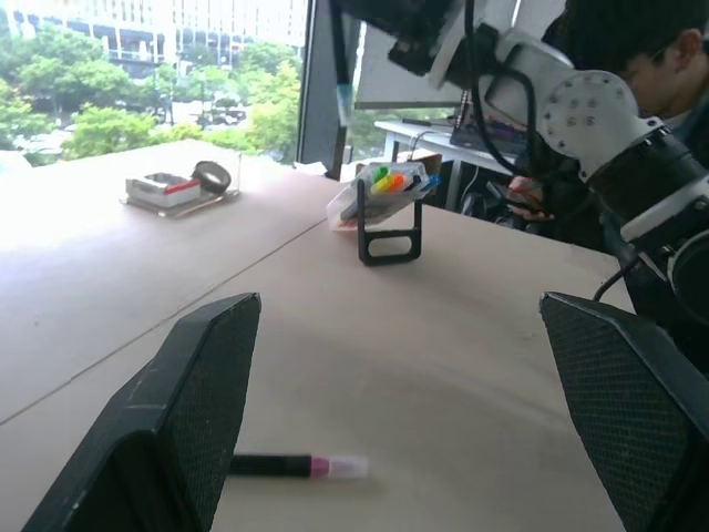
- depth order the surface at (x=598, y=357) vs the pen holder at pixel (x=390, y=206) - farther: the pen holder at pixel (x=390, y=206)
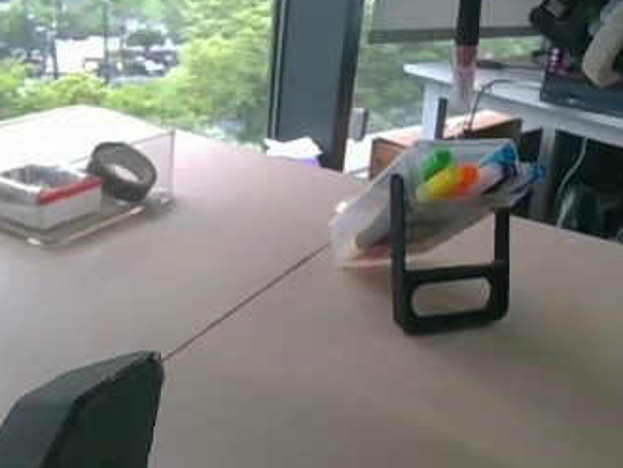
- depth order the surface at (x=587, y=69) vs the holder at pixel (x=447, y=226) - farther: the holder at pixel (x=447, y=226)
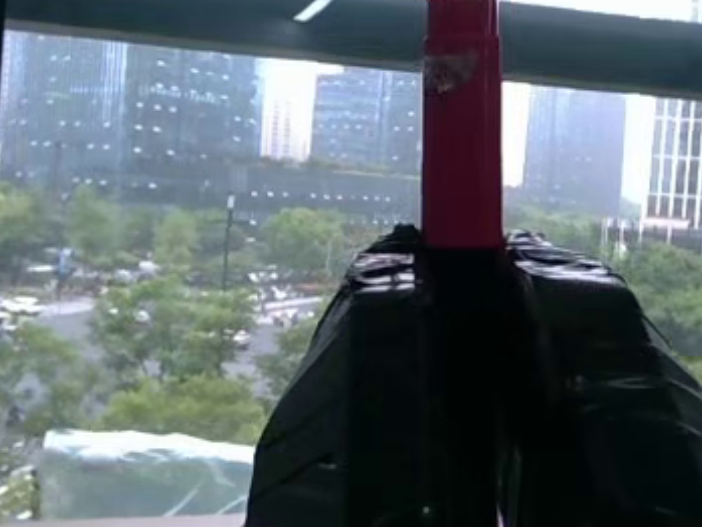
- depth order the surface at (x=127, y=29) vs the red-ended pen at pixel (x=459, y=117) - farther: the surface at (x=127, y=29)
